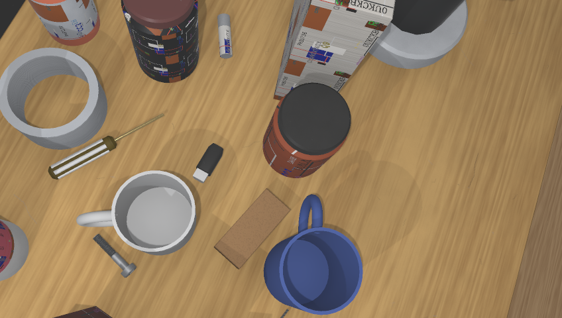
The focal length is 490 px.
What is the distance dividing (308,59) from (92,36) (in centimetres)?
25.6

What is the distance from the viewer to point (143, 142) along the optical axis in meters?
0.534

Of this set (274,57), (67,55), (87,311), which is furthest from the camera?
(274,57)

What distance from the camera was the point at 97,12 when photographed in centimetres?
54.2

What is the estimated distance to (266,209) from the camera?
0.514 meters

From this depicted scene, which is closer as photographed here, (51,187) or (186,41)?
(186,41)

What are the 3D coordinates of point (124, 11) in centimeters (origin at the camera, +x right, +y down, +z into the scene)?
(-13.9, -13.1, 43.9)

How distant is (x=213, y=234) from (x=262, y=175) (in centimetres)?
8.3

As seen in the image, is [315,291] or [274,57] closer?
[315,291]

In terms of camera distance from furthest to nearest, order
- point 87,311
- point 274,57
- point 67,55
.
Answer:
point 274,57
point 67,55
point 87,311

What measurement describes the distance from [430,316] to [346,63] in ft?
0.960

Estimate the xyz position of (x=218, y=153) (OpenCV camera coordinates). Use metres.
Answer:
(-0.067, -0.006, 0.527)

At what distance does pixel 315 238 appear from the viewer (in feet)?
1.627

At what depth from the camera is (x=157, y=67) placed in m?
0.510

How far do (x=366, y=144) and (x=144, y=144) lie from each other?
0.821ft

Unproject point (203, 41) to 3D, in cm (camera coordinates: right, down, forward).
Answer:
(-9.0, -13.6, 57.2)

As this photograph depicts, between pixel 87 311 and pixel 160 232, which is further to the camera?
pixel 160 232

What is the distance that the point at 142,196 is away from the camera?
517mm

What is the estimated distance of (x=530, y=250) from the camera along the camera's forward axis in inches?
55.90

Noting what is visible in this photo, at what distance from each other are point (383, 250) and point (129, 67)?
0.348 meters

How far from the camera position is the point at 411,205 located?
22.23 inches

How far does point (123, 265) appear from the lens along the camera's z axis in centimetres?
49.2

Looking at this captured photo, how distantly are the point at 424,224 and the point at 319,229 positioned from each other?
7.36 inches
